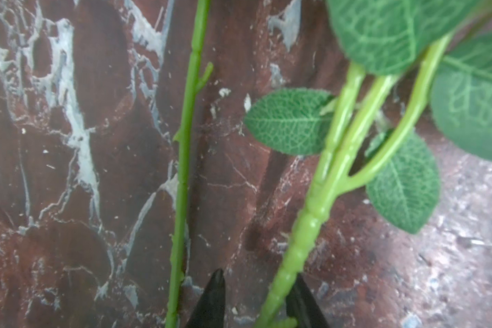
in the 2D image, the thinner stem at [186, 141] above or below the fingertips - Above.
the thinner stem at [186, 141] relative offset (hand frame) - 0.034 m left, 0.039 m up, 0.040 m forward.
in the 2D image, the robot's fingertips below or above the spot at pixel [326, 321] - Above.
